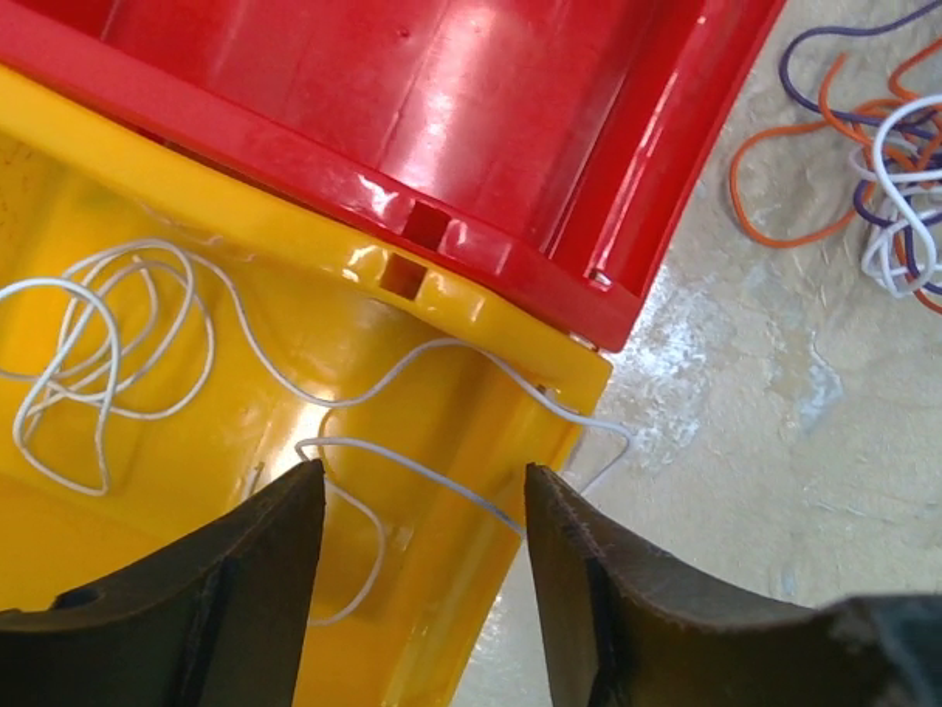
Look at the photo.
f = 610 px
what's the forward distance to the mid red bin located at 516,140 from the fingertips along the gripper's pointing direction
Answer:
~3.6 inches
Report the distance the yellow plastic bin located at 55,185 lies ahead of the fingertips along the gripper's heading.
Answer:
~3.0 inches
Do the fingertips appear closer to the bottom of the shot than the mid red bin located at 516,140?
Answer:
Yes
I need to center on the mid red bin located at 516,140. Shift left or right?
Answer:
Right
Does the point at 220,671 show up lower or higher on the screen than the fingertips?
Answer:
Lower
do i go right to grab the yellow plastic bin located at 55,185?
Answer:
No
